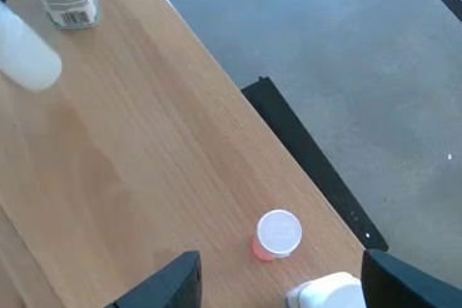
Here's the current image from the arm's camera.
Query: Sorting the image centre and the white bottle at <11, 46> by x descending, which comes first, the centre or the object?
Result: the centre
Query: Trimming the image from the bottom edge upward, which of the white cap at <279, 232> or the white bottle at <11, 46> stays visible longer?
Result: the white bottle
Query: If the gripper were directly over the white cap at <279, 232> but should be over the white bottle at <11, 46>, which way should it shift to correct the error, left or right?
Result: left
